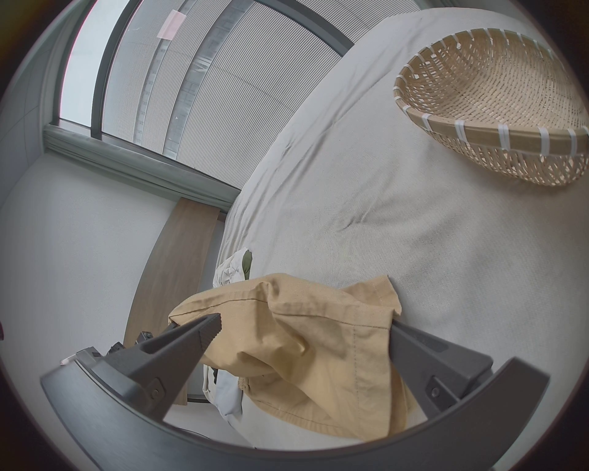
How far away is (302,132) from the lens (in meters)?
0.56

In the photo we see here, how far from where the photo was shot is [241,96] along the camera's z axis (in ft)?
2.75

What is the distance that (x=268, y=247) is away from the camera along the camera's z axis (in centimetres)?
45.9

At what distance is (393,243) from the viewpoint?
170 millimetres

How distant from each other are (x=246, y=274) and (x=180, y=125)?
126.1 cm

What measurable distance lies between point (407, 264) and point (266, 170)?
79.5 cm

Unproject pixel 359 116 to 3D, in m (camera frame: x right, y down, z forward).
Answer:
(0.149, -0.273, 0.297)

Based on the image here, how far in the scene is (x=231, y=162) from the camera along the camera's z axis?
1.20 m

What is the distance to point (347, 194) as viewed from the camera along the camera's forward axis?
26.0 cm

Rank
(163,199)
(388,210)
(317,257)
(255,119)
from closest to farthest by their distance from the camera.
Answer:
(388,210) < (317,257) < (255,119) < (163,199)

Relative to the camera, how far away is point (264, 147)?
113.4 cm

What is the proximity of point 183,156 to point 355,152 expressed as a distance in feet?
4.66

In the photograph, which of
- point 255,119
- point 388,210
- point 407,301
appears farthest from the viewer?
point 255,119

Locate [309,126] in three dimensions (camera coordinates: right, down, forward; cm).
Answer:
(5.7, -41.0, 52.6)

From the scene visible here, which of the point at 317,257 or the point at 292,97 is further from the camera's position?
the point at 292,97

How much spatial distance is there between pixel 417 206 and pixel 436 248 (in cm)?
5.4

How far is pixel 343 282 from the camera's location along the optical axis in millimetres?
215

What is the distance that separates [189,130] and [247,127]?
0.47 m

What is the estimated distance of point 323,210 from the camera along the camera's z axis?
30.0 cm

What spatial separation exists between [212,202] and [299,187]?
46.96 inches

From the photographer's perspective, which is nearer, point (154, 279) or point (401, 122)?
point (401, 122)

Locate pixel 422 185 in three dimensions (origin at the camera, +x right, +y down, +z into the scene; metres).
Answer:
(0.152, -0.059, 0.151)

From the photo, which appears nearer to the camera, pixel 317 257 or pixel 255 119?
pixel 317 257
